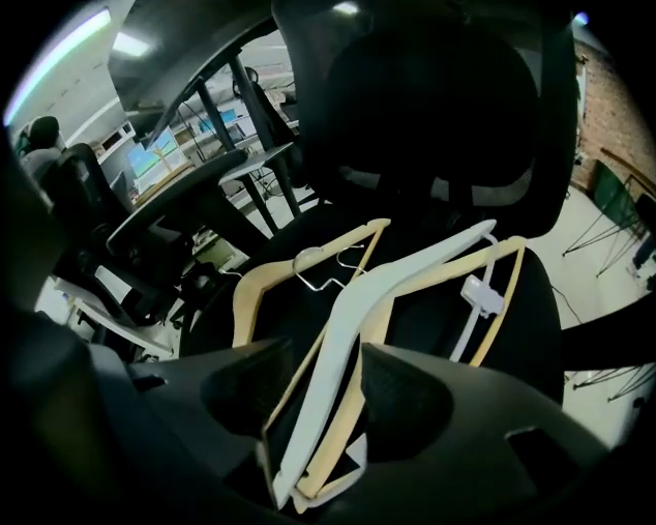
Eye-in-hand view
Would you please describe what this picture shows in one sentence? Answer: A fisheye view from a gripper shows pale wooden and white clothes hangers on a black office chair, with desks, screens and other chairs in the room behind.
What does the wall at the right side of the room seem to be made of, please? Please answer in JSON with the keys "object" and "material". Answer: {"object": "wall", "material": "brick"}
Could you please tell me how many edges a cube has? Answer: A cube has 12 edges.
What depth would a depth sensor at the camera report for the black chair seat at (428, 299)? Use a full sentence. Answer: The picture puts the black chair seat at (428, 299) at a depth of 16.0cm.
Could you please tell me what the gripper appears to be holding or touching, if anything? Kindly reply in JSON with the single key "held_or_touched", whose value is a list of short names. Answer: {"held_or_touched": ["clothes hangers"]}
